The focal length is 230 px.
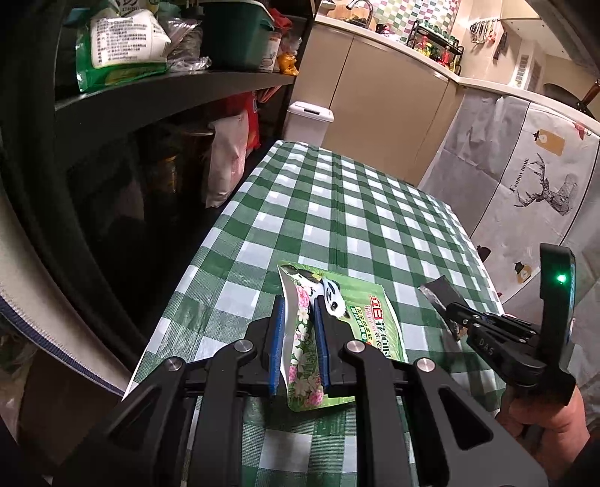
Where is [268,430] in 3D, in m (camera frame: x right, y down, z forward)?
(-0.021, 0.125, 0.116)

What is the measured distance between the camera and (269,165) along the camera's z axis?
39.1cm

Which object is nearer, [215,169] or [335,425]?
[335,425]

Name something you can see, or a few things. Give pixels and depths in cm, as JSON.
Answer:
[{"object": "dark shelf", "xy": [158, 90], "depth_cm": 13.2}, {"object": "white lidded bin", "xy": [309, 122], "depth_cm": 86.1}, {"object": "green panda-printed pouch", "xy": [360, 318], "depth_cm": 16.3}]

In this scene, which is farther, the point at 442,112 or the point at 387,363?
the point at 442,112

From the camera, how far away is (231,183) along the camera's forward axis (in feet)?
1.968

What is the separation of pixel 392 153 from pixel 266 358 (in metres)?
1.312

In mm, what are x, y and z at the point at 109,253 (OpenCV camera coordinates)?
(-298, 14, 268)

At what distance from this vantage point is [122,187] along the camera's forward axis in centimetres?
27.3

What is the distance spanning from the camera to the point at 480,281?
31.5 cm

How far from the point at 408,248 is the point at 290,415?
0.280m

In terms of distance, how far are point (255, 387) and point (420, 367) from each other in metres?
0.056

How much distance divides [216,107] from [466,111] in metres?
1.076

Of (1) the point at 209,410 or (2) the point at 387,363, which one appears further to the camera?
(2) the point at 387,363

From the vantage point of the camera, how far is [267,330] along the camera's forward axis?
0.089m

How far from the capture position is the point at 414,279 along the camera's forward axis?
0.891 feet

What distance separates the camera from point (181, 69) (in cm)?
21.2

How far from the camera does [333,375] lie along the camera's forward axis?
6.7 cm
